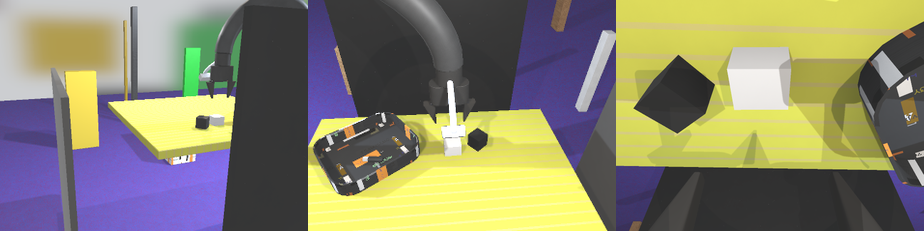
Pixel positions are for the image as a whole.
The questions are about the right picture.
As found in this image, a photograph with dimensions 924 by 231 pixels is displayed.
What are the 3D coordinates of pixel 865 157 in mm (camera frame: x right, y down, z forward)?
(139, 61, 296)

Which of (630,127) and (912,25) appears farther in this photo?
(630,127)

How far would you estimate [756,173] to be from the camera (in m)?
0.70

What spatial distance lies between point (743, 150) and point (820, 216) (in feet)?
1.46

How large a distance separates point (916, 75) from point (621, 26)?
0.869ft

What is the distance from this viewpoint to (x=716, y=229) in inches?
22.39

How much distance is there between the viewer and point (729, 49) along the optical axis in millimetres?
179

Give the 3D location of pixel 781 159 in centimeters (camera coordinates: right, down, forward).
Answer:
(1.7, 6.4, 29.9)

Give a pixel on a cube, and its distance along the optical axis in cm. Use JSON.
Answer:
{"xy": [676, 96], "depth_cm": 16.2}

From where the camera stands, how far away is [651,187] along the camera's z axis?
204.4 centimetres

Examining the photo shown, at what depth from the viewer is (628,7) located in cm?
15.5

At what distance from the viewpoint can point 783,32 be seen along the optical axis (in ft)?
0.55

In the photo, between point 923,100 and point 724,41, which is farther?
point 923,100

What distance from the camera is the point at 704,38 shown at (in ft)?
0.56

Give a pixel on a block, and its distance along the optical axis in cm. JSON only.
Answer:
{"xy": [759, 78], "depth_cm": 15.8}

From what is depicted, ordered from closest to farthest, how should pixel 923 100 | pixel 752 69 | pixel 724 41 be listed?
pixel 752 69
pixel 724 41
pixel 923 100

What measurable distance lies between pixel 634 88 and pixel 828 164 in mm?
269

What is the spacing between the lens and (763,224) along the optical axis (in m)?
0.58

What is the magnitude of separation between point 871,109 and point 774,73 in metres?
0.09
